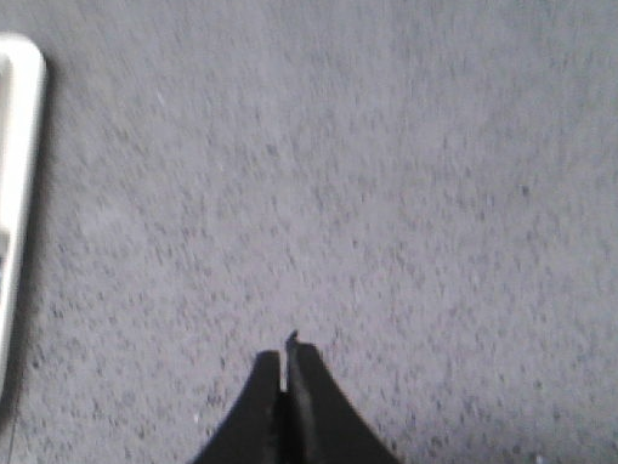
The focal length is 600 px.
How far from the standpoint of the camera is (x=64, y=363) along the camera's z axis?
255 mm

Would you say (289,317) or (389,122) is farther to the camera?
(389,122)

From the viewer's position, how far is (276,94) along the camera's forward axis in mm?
340

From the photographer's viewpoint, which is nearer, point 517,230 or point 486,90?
point 517,230

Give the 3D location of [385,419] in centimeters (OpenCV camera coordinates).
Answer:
(2.9, 7.1, 22.9)

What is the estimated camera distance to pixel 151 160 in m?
0.319

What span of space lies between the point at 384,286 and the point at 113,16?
27.3cm

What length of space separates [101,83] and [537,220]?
0.259 m

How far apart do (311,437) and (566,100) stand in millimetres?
283

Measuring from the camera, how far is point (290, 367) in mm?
103

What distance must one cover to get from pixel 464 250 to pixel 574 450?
89 millimetres

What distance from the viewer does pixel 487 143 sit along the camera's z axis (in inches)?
11.89

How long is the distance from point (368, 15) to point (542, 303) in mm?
210

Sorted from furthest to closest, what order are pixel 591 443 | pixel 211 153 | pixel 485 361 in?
pixel 211 153 → pixel 485 361 → pixel 591 443

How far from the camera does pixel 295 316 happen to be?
0.844ft

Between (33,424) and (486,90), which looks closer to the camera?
(33,424)

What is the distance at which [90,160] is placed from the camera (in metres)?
0.323

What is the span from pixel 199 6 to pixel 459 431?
0.308 meters

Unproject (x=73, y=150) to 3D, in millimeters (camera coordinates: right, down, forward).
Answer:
(-132, -46, 330)

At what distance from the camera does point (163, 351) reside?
25.4cm

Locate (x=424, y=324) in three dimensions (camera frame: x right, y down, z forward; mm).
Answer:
(47, 38, 250)

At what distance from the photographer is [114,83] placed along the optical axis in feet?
1.179

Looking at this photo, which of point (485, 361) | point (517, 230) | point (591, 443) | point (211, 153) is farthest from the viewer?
point (211, 153)
